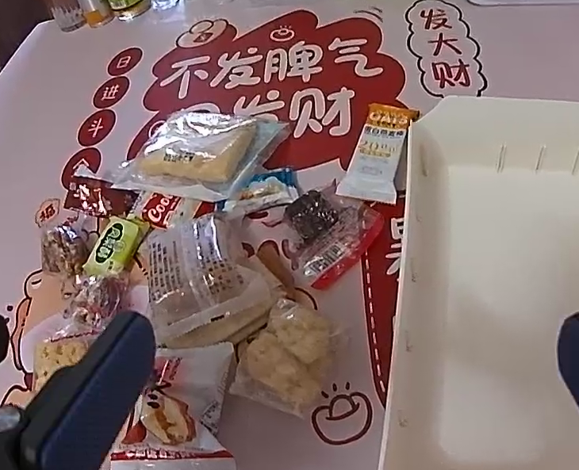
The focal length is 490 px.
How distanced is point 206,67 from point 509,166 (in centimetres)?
39.1

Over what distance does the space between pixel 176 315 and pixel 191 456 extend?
105mm

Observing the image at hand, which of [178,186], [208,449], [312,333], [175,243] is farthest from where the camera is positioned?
[178,186]

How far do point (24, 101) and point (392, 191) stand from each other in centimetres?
57.9

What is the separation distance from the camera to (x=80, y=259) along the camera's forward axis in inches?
17.58

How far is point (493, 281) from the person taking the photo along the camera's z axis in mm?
367

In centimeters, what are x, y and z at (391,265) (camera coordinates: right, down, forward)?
(8.4, 2.6, 39.8)

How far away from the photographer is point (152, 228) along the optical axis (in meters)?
0.46

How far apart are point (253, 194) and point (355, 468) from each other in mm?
248

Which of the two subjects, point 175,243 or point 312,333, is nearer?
point 312,333

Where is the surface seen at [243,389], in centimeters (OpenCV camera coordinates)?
(-3.5, 11.2, 33.7)

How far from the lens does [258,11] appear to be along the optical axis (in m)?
0.65

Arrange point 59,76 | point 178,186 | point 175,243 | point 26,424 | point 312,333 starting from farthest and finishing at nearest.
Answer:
point 59,76 → point 178,186 → point 175,243 → point 312,333 → point 26,424

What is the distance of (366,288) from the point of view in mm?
391

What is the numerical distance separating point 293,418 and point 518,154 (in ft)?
0.97

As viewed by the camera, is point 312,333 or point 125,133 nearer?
point 312,333

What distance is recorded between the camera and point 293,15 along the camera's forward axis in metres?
0.62

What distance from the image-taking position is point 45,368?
1.221 ft

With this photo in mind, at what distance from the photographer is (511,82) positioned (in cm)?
48.1

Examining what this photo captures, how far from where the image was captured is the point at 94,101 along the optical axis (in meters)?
0.61

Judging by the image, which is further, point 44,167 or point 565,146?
point 44,167

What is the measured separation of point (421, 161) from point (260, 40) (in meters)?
0.33

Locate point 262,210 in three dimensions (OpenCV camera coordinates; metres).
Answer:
(-0.026, -0.023, 0.452)
